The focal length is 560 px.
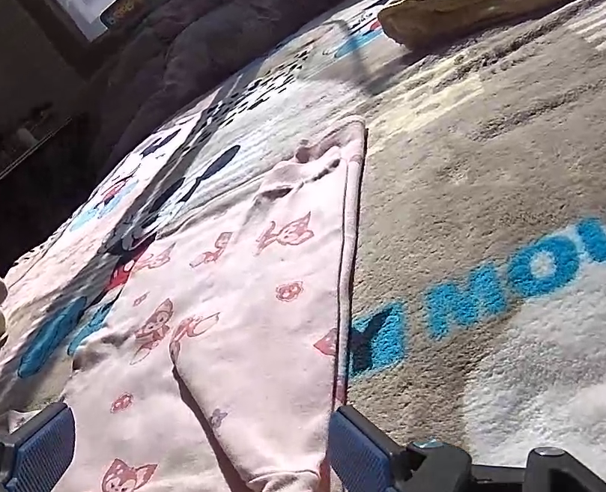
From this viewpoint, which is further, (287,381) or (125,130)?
(125,130)

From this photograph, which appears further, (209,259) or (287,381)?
(209,259)

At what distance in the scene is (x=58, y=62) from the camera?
1.924 m

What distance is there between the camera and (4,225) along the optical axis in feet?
6.548

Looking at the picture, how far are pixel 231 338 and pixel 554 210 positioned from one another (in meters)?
0.163

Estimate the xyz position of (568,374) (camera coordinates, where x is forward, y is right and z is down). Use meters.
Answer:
(0.153, 0.082, 0.036)

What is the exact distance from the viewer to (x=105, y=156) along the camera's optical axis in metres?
1.811

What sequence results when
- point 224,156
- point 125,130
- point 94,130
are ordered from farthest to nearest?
1. point 94,130
2. point 125,130
3. point 224,156

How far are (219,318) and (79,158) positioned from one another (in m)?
1.980

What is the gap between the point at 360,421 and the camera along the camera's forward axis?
12.6 centimetres

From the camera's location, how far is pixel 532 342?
171mm

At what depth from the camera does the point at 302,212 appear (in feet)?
1.159

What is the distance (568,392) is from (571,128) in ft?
0.506

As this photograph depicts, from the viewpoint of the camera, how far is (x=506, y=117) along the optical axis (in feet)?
0.991

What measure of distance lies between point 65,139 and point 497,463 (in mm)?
2141

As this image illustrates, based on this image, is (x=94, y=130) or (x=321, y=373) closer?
(x=321, y=373)

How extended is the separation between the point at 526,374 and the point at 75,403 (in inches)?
10.82

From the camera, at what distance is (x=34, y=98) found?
2.005m

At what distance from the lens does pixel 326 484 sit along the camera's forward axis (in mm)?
166

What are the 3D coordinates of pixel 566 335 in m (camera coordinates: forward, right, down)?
(0.164, 0.086, 0.027)

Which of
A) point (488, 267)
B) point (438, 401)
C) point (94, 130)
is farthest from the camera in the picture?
point (94, 130)

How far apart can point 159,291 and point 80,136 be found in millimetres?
1865

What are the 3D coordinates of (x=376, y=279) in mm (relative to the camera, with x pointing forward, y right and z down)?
(256, 34, 15)
